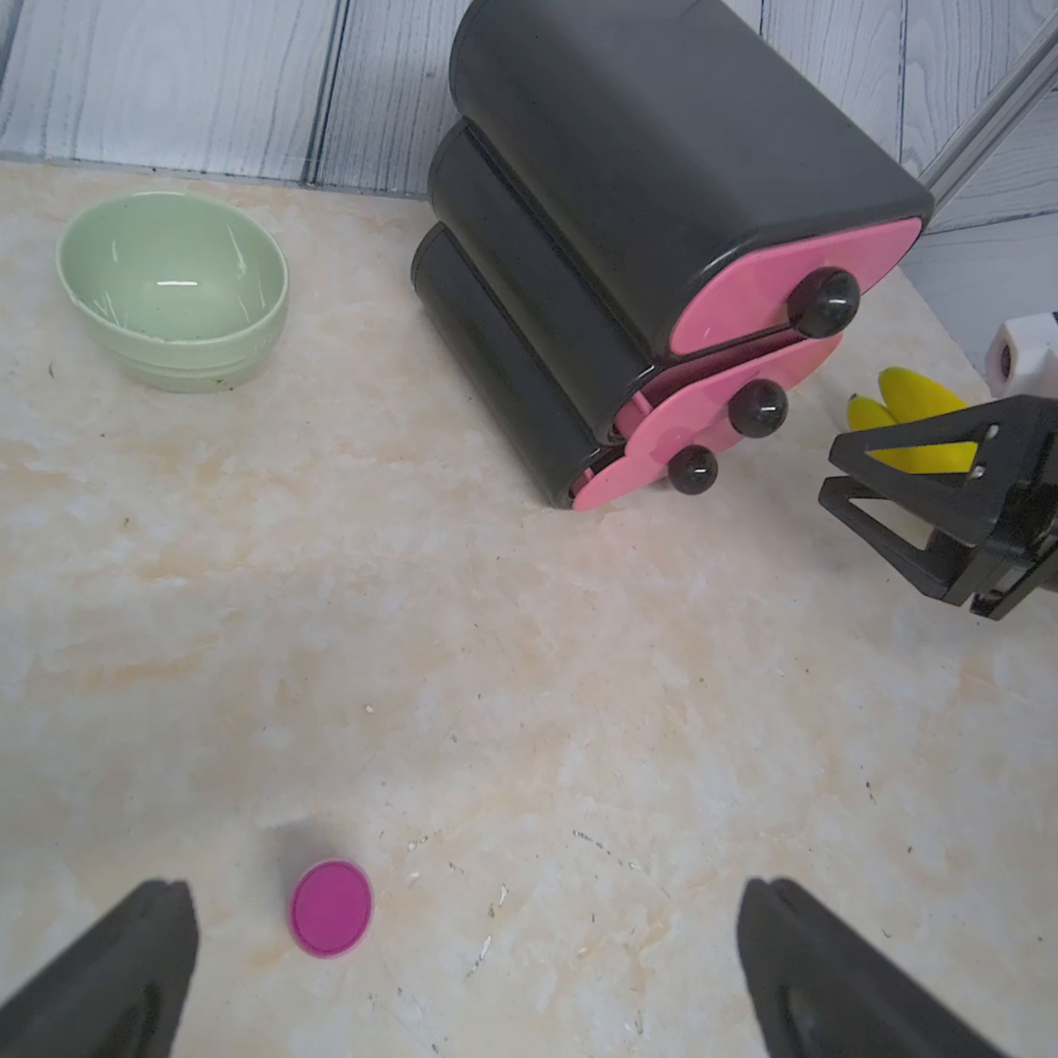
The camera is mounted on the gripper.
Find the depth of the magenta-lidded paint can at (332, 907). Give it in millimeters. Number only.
226
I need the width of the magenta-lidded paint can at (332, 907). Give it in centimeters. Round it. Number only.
3
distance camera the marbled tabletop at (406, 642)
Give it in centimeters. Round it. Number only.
31
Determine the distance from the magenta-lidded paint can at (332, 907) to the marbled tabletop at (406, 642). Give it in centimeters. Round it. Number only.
12
